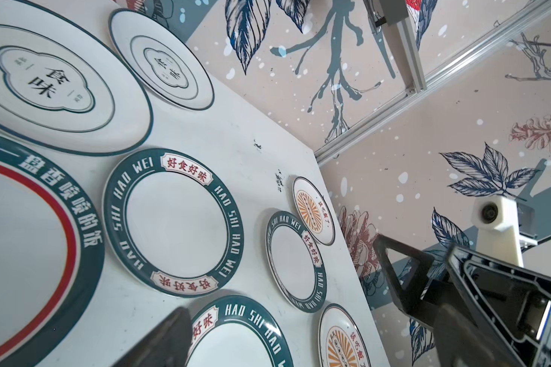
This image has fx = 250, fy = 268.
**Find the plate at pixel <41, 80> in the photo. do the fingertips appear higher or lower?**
lower

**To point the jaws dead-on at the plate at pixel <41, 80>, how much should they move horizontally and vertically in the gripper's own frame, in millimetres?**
272 mm left and 52 mm up

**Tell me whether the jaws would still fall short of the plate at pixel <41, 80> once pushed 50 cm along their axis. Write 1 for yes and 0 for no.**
0

